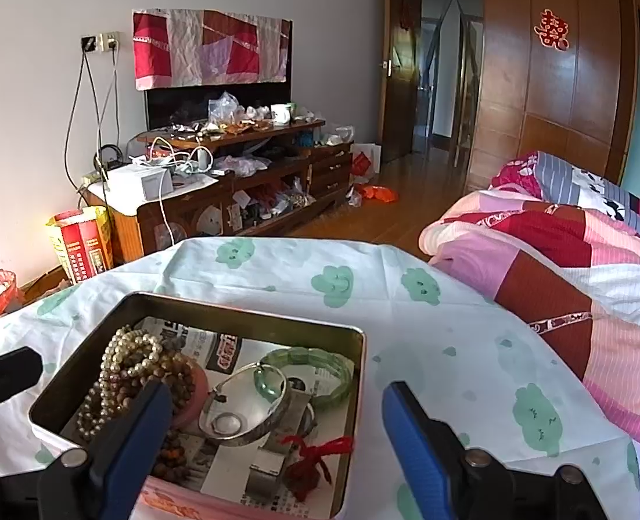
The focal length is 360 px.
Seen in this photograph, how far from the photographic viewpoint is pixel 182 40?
1.19 m

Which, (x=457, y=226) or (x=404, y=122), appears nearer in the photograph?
(x=457, y=226)

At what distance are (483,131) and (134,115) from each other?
2.59 meters

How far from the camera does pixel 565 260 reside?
61.4 cm

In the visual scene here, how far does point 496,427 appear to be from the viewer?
0.732 ft

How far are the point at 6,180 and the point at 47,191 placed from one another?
195mm

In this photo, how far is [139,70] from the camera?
111.2 cm

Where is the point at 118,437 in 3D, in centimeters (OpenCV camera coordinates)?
(-4.9, 4.4, 7.0)

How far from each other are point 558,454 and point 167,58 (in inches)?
62.04

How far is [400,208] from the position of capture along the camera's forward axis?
2.32 m

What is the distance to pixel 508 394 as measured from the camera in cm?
24.9

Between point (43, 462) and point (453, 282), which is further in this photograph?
point (453, 282)

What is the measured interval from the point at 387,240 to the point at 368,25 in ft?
6.32

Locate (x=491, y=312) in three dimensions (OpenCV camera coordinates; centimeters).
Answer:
(18.2, 5.0, 34.1)

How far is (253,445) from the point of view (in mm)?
205

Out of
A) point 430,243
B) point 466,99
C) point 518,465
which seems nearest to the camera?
point 518,465

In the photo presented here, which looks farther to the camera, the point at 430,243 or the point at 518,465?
the point at 430,243

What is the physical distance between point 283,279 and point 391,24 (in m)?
3.16

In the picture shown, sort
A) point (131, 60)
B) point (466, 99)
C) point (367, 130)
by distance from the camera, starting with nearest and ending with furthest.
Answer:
point (131, 60) < point (367, 130) < point (466, 99)

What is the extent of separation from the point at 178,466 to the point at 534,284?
1.739 feet

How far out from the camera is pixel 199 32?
1.24 m

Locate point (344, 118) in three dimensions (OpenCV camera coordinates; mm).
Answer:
(212, -1095, 2602)

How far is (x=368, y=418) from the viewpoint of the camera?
0.23m
